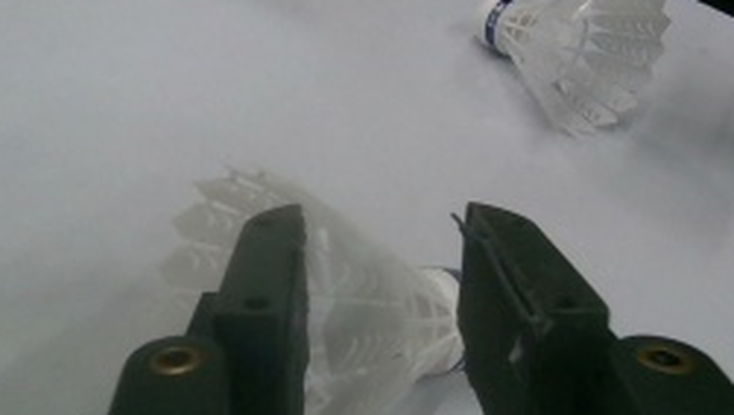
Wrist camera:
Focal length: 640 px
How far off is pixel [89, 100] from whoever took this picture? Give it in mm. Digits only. 204
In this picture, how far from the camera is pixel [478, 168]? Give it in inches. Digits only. 9.3
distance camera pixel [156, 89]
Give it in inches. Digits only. 8.6
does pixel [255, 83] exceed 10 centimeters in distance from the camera Yep.
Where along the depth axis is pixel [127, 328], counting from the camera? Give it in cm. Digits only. 14.8
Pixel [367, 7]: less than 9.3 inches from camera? Nope.
